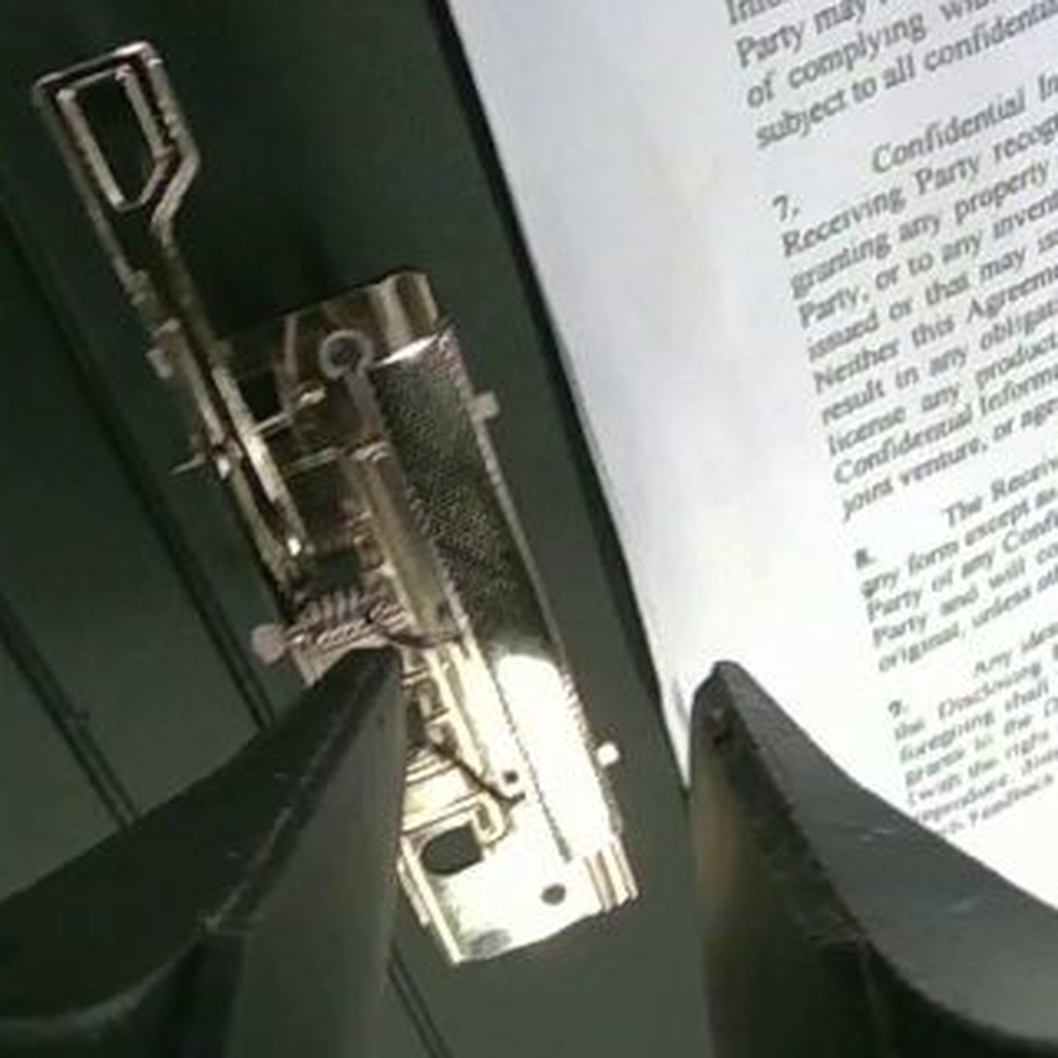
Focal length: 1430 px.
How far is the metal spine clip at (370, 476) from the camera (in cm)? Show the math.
Physical size: about 2.8 cm
Edges: (247, 527), (486, 430)
Size in pixels = sqrt((486 - 247)^2 + (527 - 430)^2) = 258 px
Distance = focal length * physical size / size in pixels = 1430 * 2.8 / 258 = 15.5 cm
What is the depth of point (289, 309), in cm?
14.6
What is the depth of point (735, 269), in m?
0.156
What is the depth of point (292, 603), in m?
0.161
